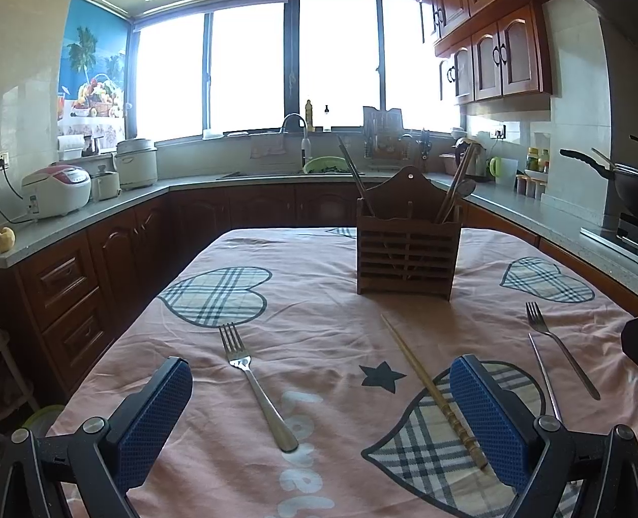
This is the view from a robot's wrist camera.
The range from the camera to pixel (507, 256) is 59.9 cm.
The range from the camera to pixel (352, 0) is 203.7 cm.
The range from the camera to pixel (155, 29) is 185.8 cm.
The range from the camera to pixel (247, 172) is 224.5 cm.
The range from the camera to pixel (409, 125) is 241.4 cm.
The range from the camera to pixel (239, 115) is 231.6 cm.
